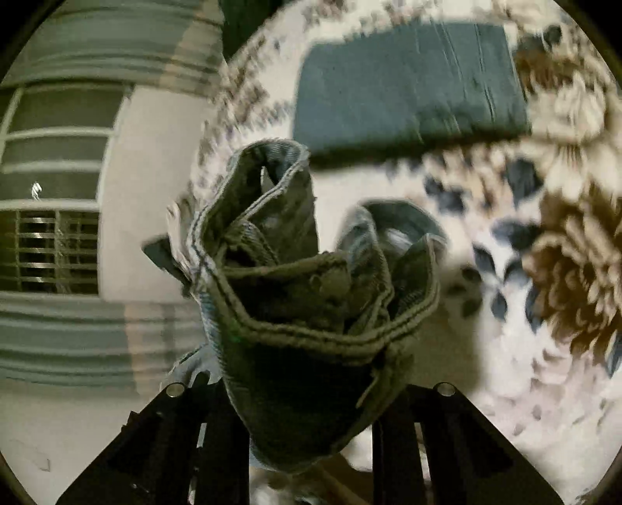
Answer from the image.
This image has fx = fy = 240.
the folded dark garment at 411,81 depth value: 16.3 cm
depth reading for the spot at pixel 194,168: 98.9 cm
farthest of the spot at pixel 116,320 and the spot at pixel 241,89: the spot at pixel 116,320
real distance the folded dark garment at 411,81 to the spot at pixel 241,89: 66.2 cm
depth order the spot at pixel 339,114 vs the spot at pixel 481,202 - farther: the spot at pixel 339,114
estimated 3D distance, the spot at pixel 116,320 to the spot at pixel 150,110: 129.0 cm
the spot at pixel 140,260 z distance from camera: 116.3 cm
the spot at pixel 150,110 range from camera: 99.3 cm
